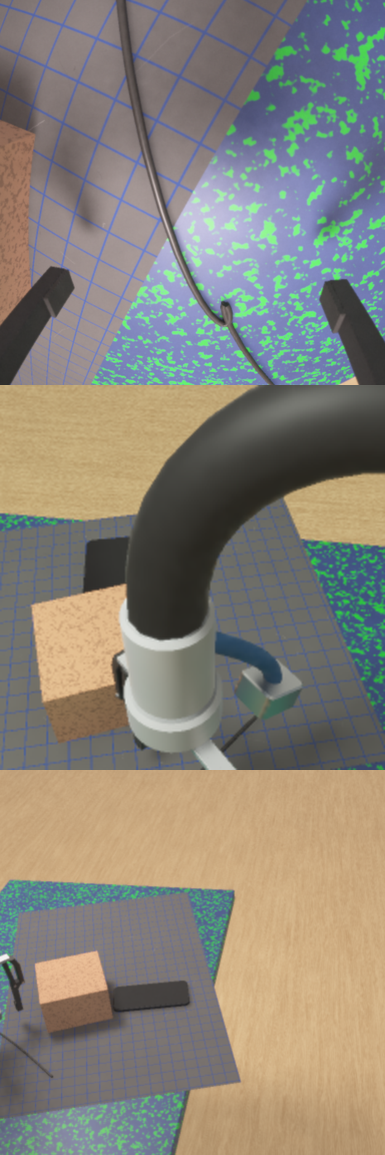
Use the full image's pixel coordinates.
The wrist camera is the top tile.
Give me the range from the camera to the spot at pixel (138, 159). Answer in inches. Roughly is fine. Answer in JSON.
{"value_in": 4}
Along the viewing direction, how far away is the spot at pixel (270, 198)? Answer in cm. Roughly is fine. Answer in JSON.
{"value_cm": 11}
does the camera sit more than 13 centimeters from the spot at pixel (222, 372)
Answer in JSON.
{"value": true}
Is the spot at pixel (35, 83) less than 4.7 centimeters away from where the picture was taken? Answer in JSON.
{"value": false}
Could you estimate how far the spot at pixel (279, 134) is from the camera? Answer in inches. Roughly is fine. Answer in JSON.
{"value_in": 4}
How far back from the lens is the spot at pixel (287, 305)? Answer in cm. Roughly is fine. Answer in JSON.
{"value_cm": 14}
